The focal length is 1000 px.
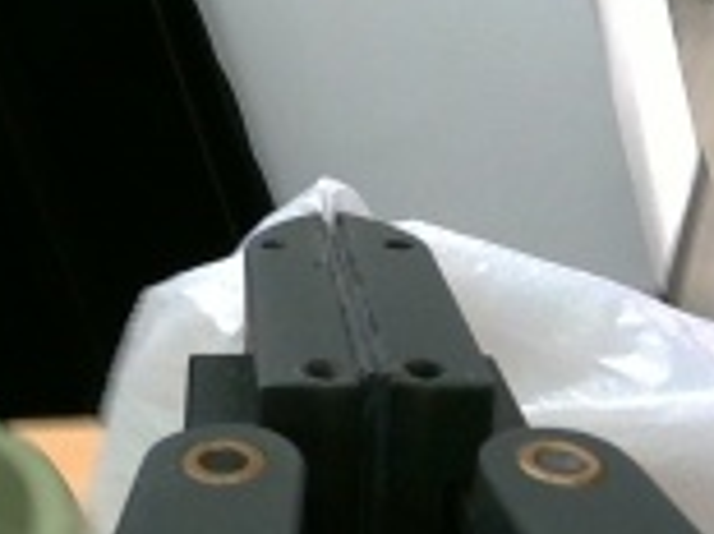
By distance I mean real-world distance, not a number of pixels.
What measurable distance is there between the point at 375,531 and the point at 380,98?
1.849 meters

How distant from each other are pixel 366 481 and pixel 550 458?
0.051 feet

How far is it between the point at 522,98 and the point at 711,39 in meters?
2.215

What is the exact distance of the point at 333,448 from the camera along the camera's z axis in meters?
0.083

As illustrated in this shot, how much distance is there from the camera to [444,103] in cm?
187.4

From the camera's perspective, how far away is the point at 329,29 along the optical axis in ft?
6.129

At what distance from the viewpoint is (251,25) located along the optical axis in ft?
6.247

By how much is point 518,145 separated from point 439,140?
0.143 metres

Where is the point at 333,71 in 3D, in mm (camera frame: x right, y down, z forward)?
(-48, -372, 1900)

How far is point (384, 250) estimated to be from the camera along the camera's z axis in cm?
11.7

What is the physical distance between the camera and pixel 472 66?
1.831m

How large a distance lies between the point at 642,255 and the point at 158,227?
889mm

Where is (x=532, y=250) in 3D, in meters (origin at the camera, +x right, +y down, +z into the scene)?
(0.326, -0.032, 1.959)

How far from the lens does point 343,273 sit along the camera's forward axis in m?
0.108

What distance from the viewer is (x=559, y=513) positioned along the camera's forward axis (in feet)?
0.225

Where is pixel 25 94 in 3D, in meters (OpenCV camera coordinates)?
(-0.544, -0.283, 1.586)

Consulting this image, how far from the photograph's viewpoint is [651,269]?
191.5 centimetres
